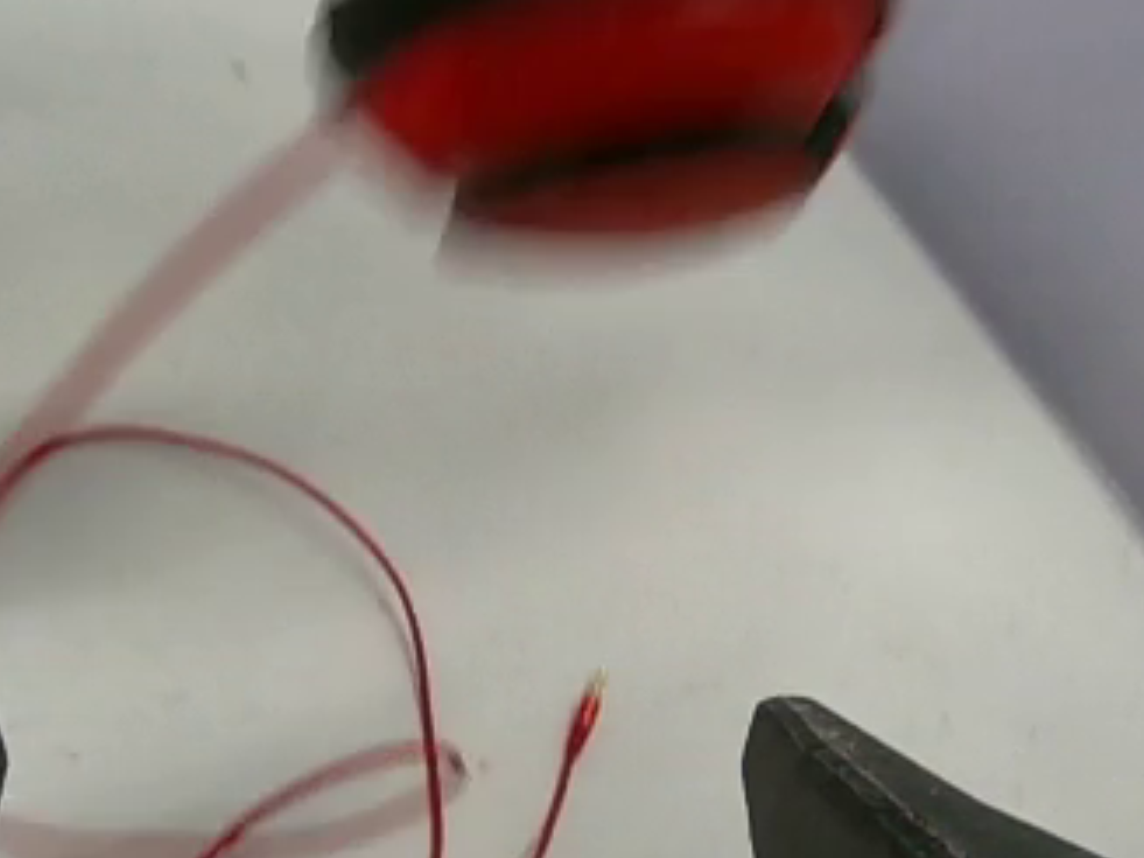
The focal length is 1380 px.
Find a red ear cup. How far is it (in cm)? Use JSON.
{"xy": [624, 57], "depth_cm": 20.3}
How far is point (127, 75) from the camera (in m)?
0.56
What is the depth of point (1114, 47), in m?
0.75
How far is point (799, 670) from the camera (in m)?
0.55
